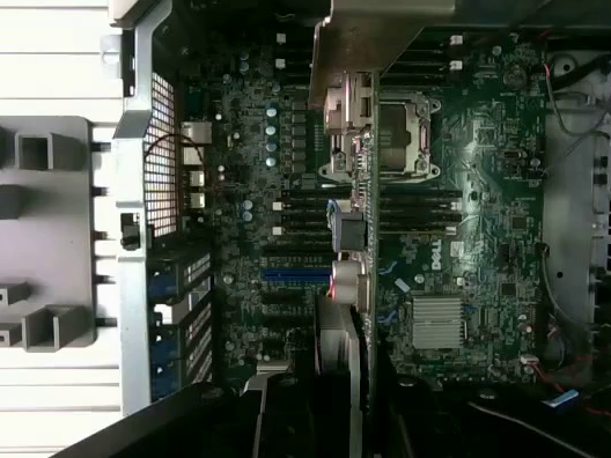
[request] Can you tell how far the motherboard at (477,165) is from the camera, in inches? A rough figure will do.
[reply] approximately 15 in
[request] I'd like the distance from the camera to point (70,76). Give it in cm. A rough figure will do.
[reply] approximately 40 cm
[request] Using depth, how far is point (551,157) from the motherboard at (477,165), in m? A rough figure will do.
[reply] approximately 0.07 m
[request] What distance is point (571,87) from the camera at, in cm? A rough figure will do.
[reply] approximately 40 cm
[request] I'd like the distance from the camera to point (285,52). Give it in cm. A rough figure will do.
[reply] approximately 37 cm
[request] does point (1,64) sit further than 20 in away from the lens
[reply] no
